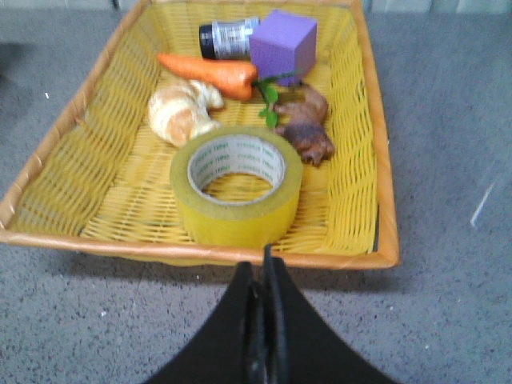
1. Relative to the purple block at [283, 42], does the tape belong to the background or the foreground of the shot?
the foreground
2. Which side edge of the frame is the yellow basket at [91, 192] farthest from: left or right?
right
3. Gripper yanks the small bottle at [222, 39] sideways, camera view: which way does it go, left or right?
right
4. If the frame stays fixed, which way must the picture move to put the yellow basket at [91, 192] in the centre, left or right?
right
